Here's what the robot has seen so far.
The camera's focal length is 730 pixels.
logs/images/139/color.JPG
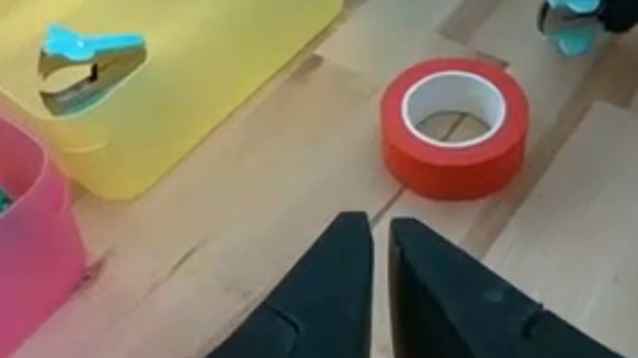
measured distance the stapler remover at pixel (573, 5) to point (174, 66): 0.180 metres
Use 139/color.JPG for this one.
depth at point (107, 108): 0.289 metres
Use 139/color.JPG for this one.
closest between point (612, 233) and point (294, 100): Point (612, 233)
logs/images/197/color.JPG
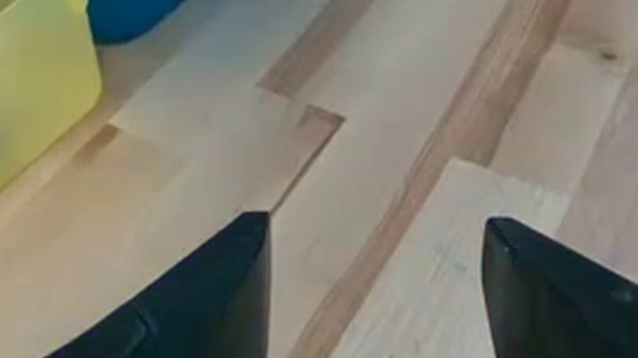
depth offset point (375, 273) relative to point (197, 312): 0.163 metres
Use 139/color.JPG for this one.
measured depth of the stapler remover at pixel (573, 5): 0.326 metres
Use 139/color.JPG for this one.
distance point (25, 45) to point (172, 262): 0.179 metres
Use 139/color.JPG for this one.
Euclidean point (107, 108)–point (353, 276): 0.226 metres
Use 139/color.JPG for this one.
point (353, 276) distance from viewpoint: 0.085 metres
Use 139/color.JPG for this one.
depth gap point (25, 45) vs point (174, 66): 0.097 metres
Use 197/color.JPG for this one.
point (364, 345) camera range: 0.223 metres
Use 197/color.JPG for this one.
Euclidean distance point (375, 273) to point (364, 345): 0.025 metres
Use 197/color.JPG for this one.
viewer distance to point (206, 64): 0.312 metres
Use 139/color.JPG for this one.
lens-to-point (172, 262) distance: 0.307 metres
